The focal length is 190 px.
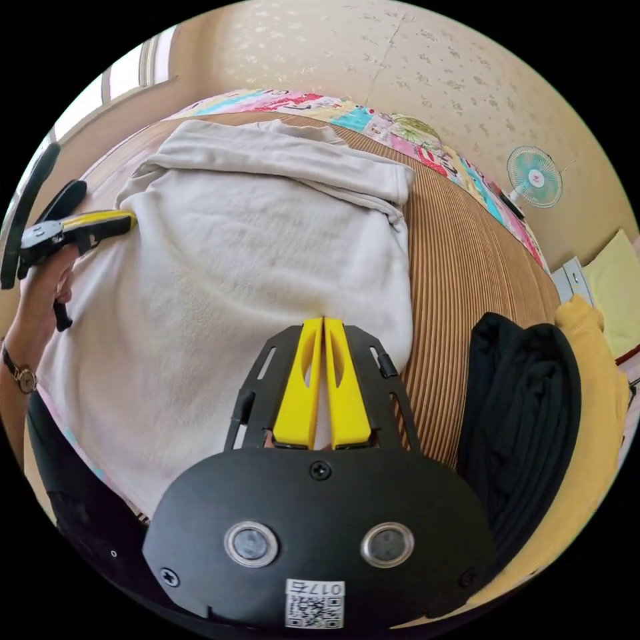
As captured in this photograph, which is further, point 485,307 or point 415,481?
point 485,307

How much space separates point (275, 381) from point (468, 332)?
305mm

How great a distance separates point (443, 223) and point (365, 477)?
0.485 metres

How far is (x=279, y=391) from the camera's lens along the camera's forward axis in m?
0.074

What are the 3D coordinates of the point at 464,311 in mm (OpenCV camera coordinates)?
(240, -26, 253)

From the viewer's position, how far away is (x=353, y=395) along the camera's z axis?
74 millimetres

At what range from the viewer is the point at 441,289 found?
256 mm

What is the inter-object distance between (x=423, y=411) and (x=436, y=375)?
0.049m

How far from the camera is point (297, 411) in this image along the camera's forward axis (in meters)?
0.068

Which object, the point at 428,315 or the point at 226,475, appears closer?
the point at 226,475

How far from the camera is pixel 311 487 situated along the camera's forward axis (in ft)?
0.131

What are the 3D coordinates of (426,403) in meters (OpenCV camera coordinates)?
(0.131, 0.093, 0.195)

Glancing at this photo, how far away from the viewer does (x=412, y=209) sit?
0.320 metres

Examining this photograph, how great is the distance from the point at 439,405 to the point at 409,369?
6.8cm

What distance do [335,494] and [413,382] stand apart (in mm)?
195

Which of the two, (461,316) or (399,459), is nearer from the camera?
(399,459)

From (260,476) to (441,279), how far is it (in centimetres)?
33.4

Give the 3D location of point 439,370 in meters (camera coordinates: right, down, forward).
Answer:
(0.158, 0.057, 0.211)

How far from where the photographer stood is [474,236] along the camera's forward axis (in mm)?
360

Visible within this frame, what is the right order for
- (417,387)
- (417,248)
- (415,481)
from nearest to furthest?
(415,481), (417,387), (417,248)

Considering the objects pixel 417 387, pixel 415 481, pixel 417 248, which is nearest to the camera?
pixel 415 481

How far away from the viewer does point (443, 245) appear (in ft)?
0.977

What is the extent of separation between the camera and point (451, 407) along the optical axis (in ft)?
0.650
